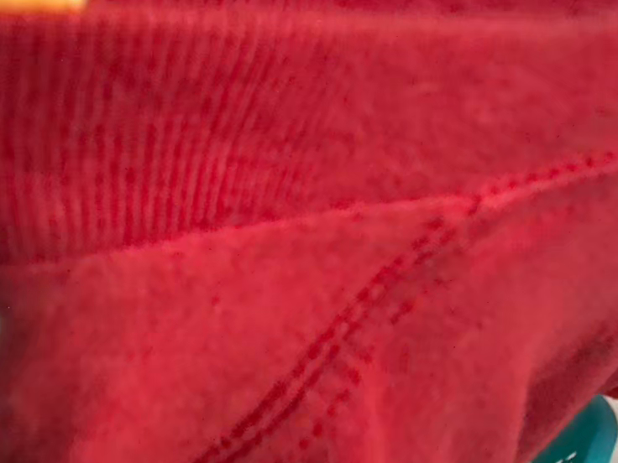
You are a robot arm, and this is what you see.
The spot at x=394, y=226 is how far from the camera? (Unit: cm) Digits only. 7.8
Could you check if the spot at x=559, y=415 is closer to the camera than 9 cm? no
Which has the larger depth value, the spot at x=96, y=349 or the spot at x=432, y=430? spot at x=432, y=430
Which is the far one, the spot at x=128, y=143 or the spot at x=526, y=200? spot at x=526, y=200
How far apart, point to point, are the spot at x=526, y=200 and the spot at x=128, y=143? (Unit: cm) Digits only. 5.7
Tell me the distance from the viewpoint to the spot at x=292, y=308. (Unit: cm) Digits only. 7.4
